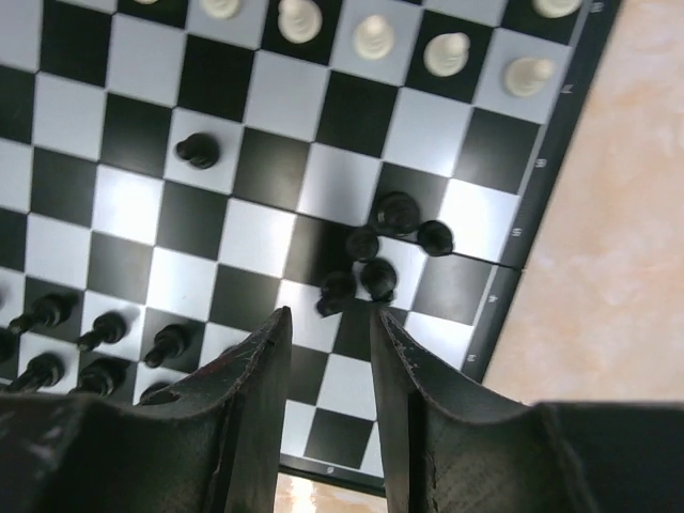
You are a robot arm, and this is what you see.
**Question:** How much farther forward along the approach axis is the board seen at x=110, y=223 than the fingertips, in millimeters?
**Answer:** about 60 millimeters

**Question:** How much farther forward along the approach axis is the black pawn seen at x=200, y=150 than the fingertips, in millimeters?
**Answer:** about 67 millimeters

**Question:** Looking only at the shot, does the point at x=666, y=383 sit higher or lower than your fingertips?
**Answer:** lower

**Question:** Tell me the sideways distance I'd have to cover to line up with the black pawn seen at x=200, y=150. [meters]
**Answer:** 0.055 meters left

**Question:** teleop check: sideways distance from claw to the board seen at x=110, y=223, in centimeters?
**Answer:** 10.6 centimeters left

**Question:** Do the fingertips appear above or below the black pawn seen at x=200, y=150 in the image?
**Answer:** below

